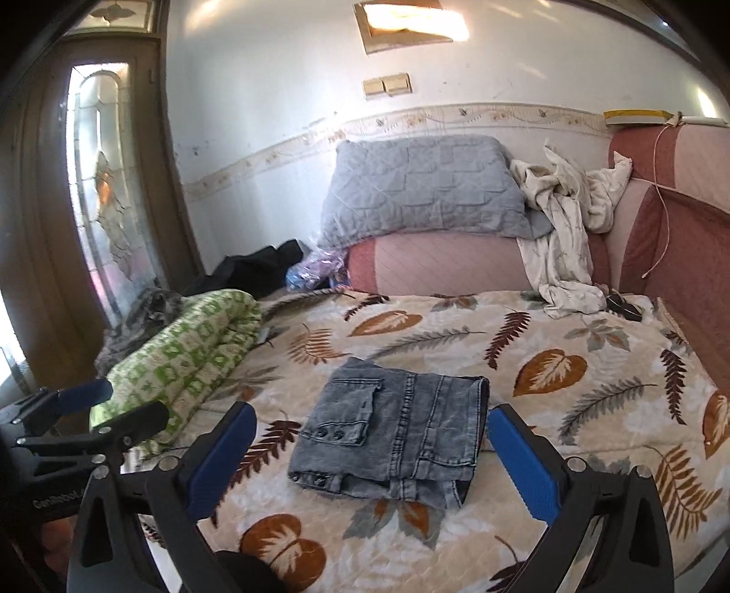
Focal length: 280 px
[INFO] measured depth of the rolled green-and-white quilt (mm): 450
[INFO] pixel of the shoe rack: no shoe rack in view
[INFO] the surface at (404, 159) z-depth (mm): 741
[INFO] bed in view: true
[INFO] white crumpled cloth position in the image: (566, 228)
